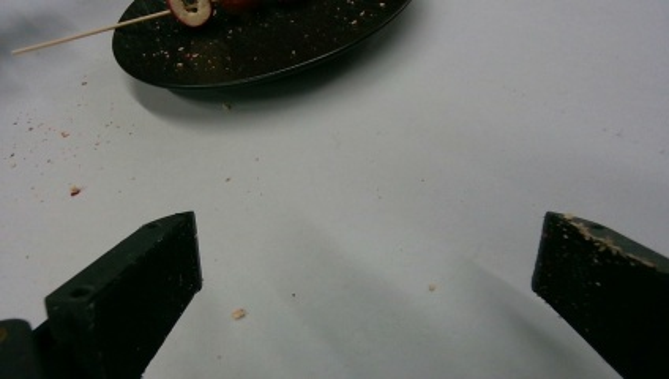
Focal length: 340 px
Query: What's the z-distance of point (611,248) from the camera?
Result: 6.3 centimeters.
Query: What's the distance to point (341,188) from the camera position?
Result: 14.9 centimeters.
Query: For point (523,236) and point (122,100), which is farther from the camera?
Result: Point (122,100).
Query: Camera-to-point (215,294) range?
Result: 13.0 centimeters.
